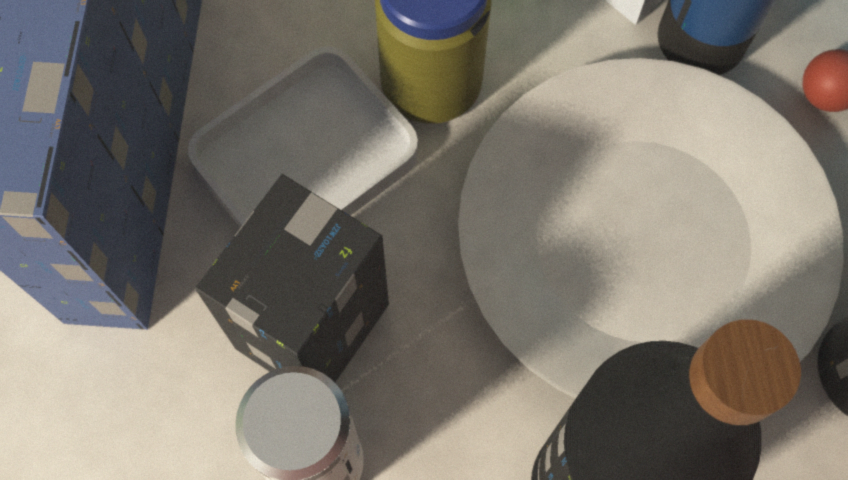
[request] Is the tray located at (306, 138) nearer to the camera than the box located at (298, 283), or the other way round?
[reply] box
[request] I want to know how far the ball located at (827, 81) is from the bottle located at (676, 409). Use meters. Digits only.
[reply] 0.375
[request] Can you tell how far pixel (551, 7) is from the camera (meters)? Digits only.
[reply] 0.715
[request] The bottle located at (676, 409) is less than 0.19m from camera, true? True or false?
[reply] false
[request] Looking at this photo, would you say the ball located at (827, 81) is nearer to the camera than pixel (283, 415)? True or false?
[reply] false
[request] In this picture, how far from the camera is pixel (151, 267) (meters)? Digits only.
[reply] 0.635
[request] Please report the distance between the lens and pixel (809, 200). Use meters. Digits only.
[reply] 0.647
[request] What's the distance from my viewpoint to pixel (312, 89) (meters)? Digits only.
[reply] 0.690
